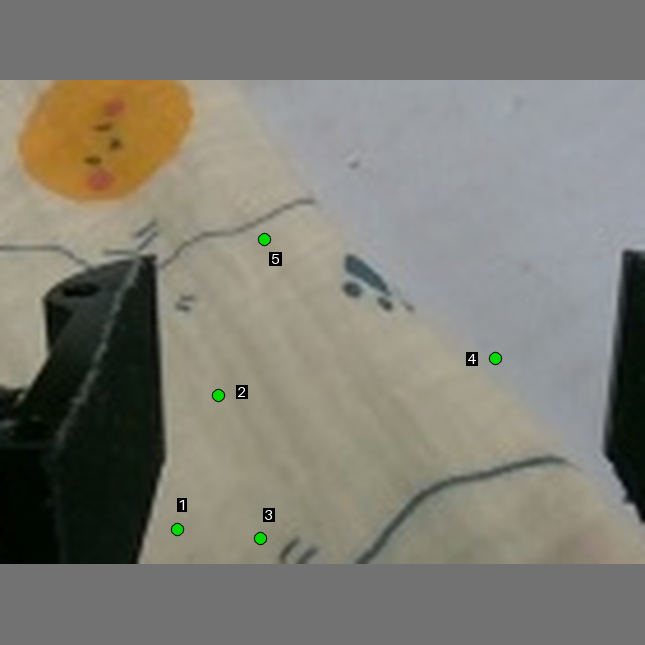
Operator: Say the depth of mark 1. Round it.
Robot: 16 centimeters.
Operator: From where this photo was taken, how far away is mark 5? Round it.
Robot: 19 centimeters.
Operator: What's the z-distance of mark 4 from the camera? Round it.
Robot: 17 centimeters.
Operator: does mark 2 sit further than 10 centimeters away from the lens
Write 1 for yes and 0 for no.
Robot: 1
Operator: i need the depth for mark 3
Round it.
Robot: 15 centimeters.
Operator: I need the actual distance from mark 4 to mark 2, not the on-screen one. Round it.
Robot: 5 centimeters.
